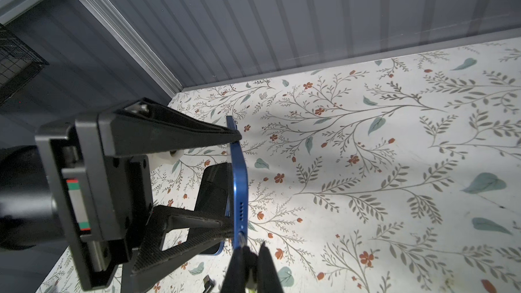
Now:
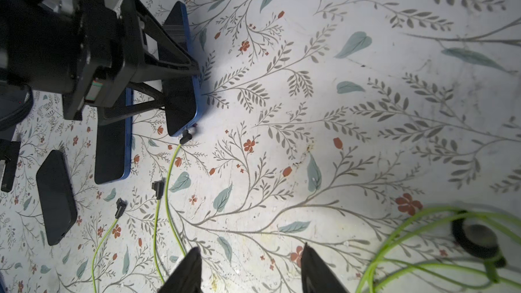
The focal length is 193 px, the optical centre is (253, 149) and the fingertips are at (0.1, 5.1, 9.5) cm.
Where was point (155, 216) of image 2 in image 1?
out of view
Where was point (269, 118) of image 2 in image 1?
[389, 234]
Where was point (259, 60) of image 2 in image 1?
[372, 175]
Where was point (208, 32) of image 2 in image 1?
[315, 140]
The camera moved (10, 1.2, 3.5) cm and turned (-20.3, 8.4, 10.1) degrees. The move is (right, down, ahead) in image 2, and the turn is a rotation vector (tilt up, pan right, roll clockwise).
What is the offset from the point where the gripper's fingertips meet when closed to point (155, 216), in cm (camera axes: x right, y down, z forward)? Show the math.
Match in image 1: out of view, so can't triangulate
Depth ≈ 23.6 cm
Right of the camera ≈ -12.0 cm
Down from the camera ≈ 7.7 cm
Offset = (right, down, depth) - fingertips = (-12.0, 7.7, 23.6) - (0.1, 5.1, 9.5) = (-12.1, 2.6, 14.1) cm
Between the fingers? no
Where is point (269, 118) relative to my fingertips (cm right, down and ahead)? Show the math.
Match in image 1: (389, 234)
Lens distortion: small
Without the rotation = (389, 234) rotated by (20.3, -8.4, -10.1) degrees = (349, 138)
Disparity in x = 349 - 269 = 80 px
Pixels from centre = 349 - 253 = 96 px
Depth = (focal length * move right - pixels from centre * move ahead) / disparity = (193 * 10 - 96 * 3.5) / 80 = (1930 - 336) / 80 = 1594 / 80 = 19.9 cm
Right of the camera ≈ 1.6 cm
Down from the camera ≈ -3.0 cm
Offset = (right, down, depth) - fingertips = (1.6, -3.0, 19.9) - (0.1, 5.1, 9.5) = (1.5, -8.1, 10.4) cm
Between the fingers? no
